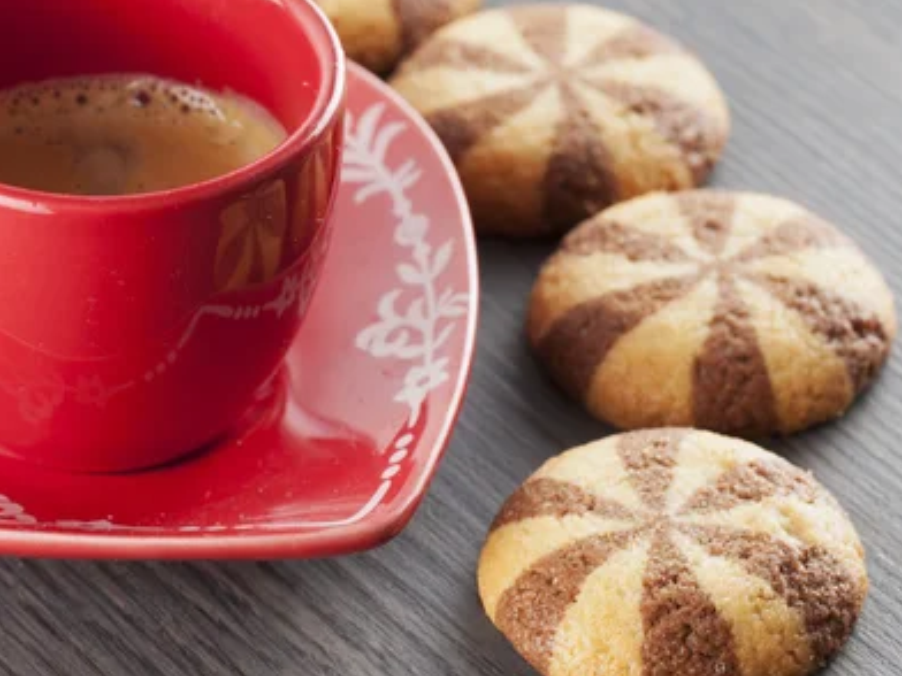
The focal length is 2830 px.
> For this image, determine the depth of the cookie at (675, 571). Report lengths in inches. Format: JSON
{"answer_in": 14.3}
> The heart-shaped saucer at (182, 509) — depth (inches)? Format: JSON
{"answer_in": 14.9}
